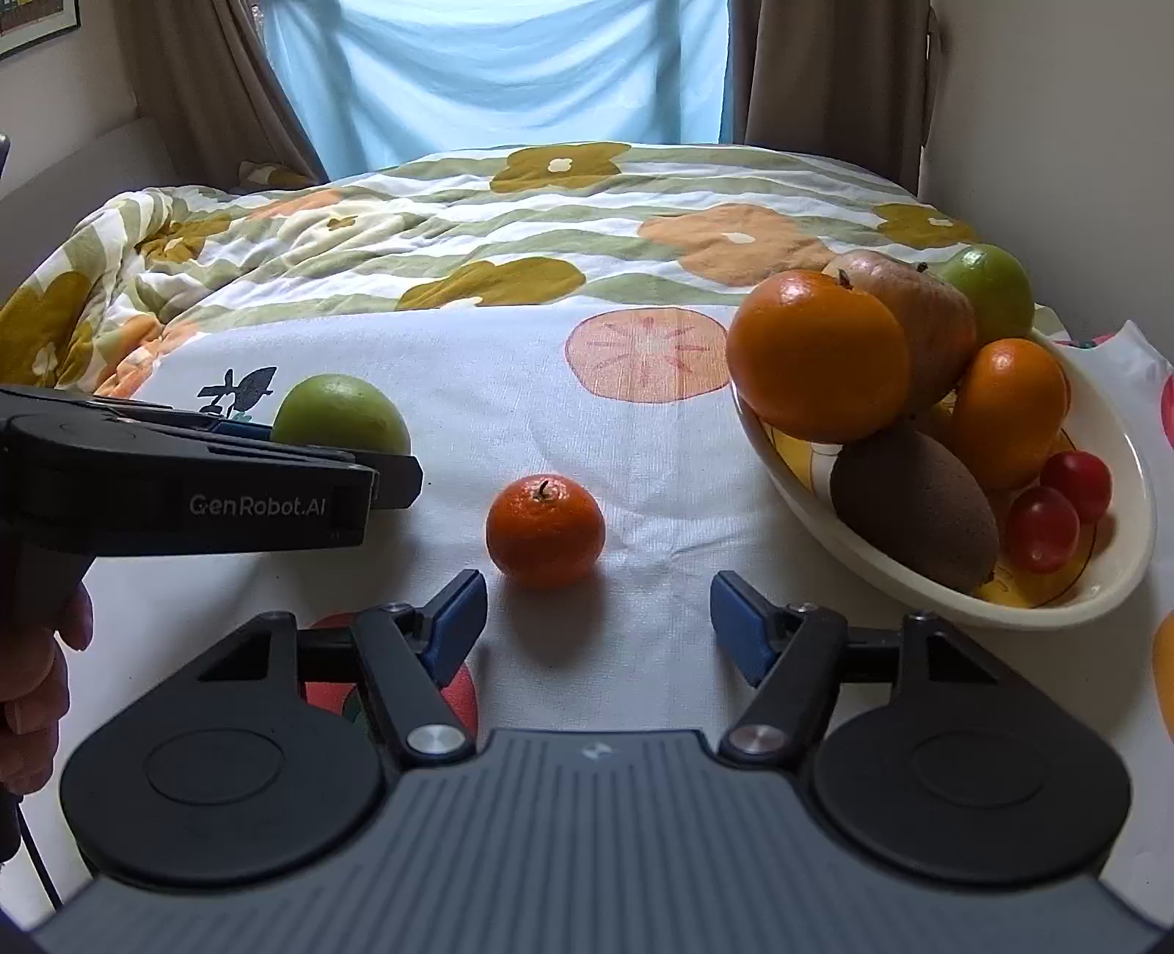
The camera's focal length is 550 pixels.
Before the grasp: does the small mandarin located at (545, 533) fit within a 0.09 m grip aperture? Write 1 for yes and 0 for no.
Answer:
1
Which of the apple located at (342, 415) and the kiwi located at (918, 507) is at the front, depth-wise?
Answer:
The kiwi
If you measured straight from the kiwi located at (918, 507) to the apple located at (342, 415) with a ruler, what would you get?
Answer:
0.187 m
